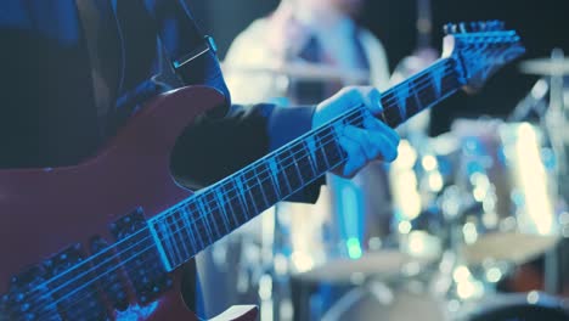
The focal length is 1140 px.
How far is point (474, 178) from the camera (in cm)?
347.8
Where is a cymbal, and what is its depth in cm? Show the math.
Location: (300, 71)
Edge pixels: (221, 67), (368, 75)
Apparent size = sqrt((368 - 221)^2 + (75 - 67)^2) = 147 px
Physical size ≈ 35.1 cm
Distance = focal length * physical size / apparent size = 1140 * 35.1 / 147 = 272.2 cm
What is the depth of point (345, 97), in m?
1.861
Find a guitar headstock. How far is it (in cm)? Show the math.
Location: (480, 49)
Edge pixels: (443, 54), (523, 46)
Apparent size = sqrt((523 - 443)^2 + (54 - 46)^2) = 80 px
Physical size ≈ 14.1 cm
Distance = focal length * physical size / apparent size = 1140 * 14.1 / 80 = 200.9 cm
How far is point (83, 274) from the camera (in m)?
1.570
